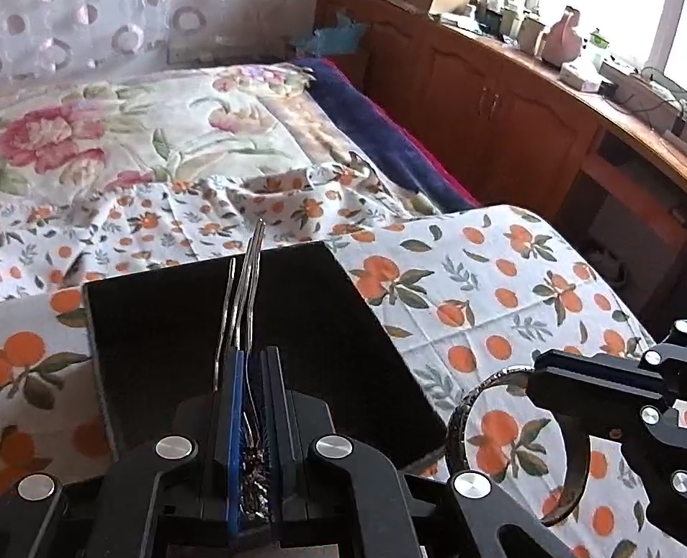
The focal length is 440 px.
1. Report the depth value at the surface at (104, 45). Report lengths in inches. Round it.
59 in
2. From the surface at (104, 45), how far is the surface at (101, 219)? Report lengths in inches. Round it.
56 in
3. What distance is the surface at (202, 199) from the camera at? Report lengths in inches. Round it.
29 in
